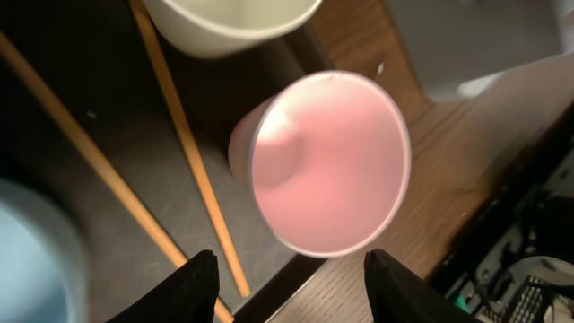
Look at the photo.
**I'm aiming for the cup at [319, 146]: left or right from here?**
right

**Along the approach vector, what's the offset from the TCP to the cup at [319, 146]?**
about 97 millimeters

